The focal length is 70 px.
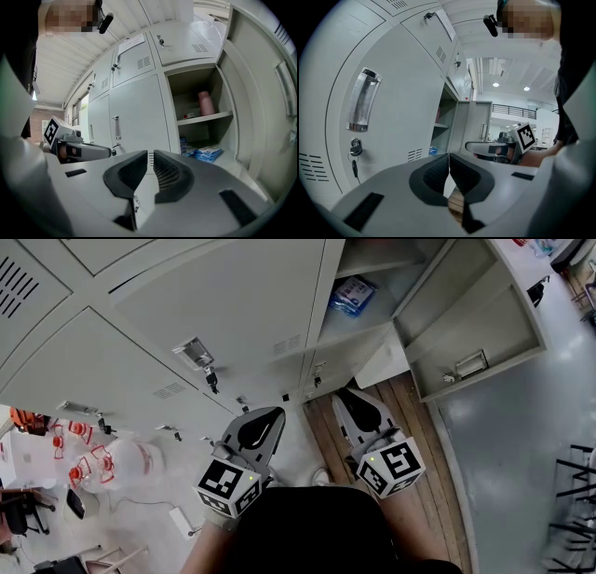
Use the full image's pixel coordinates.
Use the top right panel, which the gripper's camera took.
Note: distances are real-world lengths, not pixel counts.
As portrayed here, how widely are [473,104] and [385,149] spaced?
51.3 centimetres

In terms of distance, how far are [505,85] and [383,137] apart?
6.981 meters

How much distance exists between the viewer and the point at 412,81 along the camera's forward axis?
0.556ft

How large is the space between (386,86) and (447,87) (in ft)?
1.031

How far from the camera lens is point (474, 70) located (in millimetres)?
3767

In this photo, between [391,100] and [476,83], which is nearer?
[391,100]

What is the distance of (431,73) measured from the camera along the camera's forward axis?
9.07 inches

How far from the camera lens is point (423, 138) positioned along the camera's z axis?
9.76 inches

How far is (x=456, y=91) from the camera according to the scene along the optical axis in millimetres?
479

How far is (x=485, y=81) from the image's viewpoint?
192.50 inches

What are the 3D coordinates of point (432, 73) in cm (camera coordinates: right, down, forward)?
(-5.9, -17.4, 23.5)

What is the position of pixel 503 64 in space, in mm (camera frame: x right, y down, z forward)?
(3344, -3318, 2891)

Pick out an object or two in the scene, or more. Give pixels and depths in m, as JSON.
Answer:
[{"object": "closed locker door", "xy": [391, 116], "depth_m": 0.135}]

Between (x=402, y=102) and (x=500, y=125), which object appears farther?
(x=500, y=125)

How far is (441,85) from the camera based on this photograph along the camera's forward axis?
0.303 metres

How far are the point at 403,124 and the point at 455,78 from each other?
409 millimetres

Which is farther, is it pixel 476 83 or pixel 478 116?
pixel 476 83

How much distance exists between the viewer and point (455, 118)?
0.539 meters
